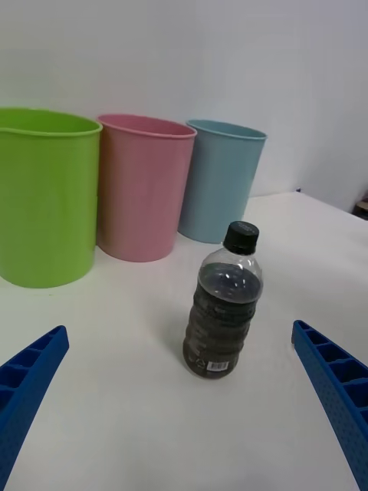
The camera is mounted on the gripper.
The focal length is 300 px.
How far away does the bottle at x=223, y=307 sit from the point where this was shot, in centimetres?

About 29.6 cm

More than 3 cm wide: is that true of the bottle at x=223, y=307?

Yes

